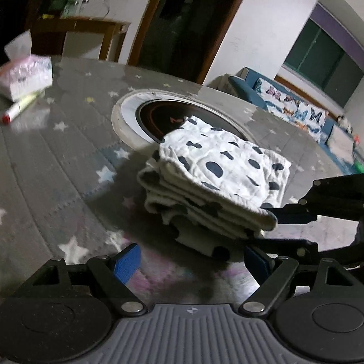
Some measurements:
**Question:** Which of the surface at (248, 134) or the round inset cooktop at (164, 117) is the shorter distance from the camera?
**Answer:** round inset cooktop at (164, 117)

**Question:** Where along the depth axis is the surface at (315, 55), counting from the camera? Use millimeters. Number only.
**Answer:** 2400

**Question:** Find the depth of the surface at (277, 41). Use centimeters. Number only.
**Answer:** 180.6

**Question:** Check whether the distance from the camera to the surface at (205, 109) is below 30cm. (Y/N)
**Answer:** N.

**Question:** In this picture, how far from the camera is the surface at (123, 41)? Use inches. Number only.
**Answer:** 70.5

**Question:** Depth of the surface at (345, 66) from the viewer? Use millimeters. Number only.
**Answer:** 2404

